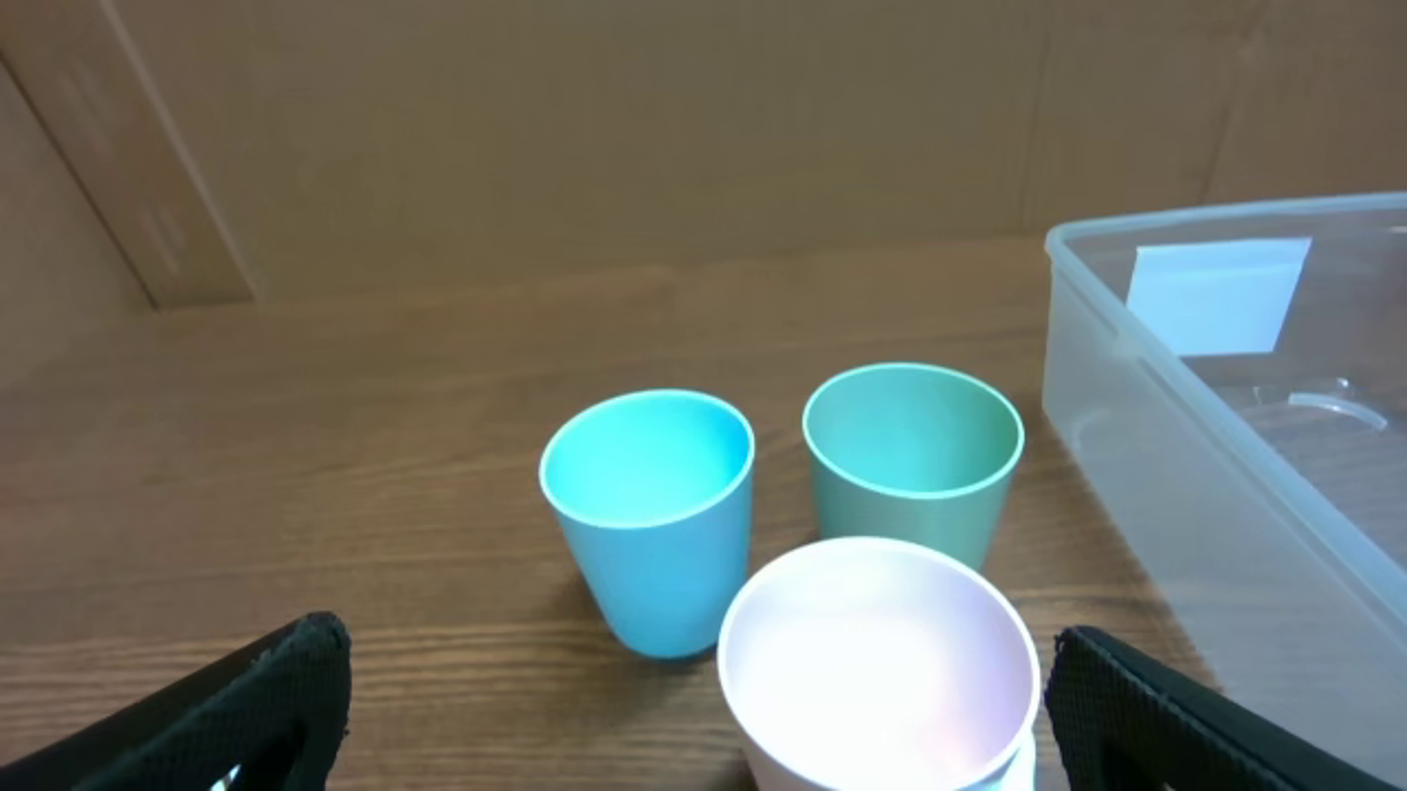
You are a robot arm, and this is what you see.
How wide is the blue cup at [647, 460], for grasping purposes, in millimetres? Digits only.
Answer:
64
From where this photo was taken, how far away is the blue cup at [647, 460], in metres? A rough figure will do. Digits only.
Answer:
0.29
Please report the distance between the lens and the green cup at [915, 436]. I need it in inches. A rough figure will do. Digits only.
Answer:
12
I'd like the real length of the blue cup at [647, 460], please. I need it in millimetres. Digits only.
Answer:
101
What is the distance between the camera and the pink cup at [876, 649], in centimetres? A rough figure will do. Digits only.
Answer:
22
